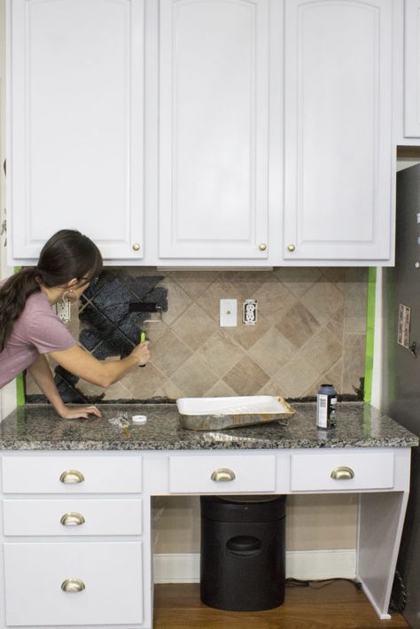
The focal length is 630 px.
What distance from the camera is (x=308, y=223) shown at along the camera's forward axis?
7.98 feet

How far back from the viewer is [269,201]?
2428 millimetres

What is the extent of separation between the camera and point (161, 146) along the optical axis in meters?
2.39

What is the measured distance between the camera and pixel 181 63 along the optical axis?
7.80 feet

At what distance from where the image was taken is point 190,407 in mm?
2576

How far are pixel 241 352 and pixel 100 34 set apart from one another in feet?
4.59

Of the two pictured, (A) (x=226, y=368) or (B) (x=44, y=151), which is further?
(A) (x=226, y=368)

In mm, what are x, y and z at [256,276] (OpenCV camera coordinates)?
(205, -166, 2799)

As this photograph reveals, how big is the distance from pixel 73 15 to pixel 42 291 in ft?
3.39

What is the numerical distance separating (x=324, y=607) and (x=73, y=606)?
41.7 inches

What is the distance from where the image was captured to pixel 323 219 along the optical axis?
244cm

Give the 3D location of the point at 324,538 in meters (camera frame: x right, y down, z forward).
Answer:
(0.53, 1.03, 2.92)

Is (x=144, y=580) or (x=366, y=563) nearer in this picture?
(x=144, y=580)

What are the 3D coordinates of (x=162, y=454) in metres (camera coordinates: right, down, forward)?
(-0.17, 0.50, 2.26)

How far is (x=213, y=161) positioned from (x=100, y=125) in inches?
17.4

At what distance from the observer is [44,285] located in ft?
7.50

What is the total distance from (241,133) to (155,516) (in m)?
1.70

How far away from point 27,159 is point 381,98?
136 centimetres

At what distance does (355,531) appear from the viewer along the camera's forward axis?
2.92 metres

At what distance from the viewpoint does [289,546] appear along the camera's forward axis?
2900 mm

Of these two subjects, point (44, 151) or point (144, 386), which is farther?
point (144, 386)
